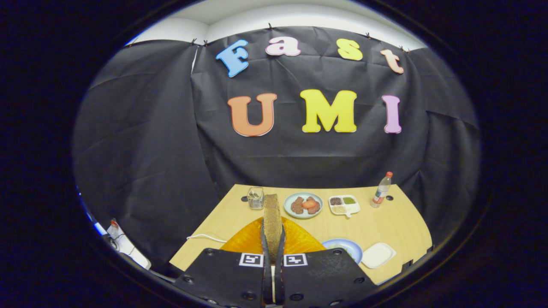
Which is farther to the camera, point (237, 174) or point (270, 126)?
point (237, 174)

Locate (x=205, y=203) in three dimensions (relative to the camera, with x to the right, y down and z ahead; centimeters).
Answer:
(-57.0, 41.9, 91.5)

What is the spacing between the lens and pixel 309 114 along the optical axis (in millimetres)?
802

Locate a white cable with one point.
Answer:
(205, 235)

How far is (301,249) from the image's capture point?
7.0 centimetres

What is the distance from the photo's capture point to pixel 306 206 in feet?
2.085

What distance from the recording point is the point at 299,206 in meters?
0.641

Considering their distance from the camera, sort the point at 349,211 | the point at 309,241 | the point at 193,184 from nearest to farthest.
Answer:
the point at 309,241
the point at 349,211
the point at 193,184

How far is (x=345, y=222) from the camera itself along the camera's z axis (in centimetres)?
51.8

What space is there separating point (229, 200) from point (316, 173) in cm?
59.7

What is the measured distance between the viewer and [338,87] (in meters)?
0.706

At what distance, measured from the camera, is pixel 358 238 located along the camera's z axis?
0.399 meters

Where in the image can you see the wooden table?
(385, 222)

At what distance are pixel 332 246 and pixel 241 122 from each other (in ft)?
2.991

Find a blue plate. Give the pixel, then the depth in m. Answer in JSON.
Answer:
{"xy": [347, 247], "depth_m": 0.356}

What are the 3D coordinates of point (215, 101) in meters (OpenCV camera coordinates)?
(-0.417, -0.430, 0.789)

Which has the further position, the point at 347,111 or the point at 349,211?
the point at 347,111

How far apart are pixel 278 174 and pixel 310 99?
0.599m

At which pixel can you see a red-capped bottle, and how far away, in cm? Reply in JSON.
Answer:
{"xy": [381, 190], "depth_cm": 52.7}

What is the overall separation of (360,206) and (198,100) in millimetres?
1256

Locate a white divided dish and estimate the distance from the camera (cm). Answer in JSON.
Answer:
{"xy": [343, 205], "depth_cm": 62.0}

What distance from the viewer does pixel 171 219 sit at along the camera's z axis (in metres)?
0.616

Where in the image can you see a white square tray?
(378, 255)
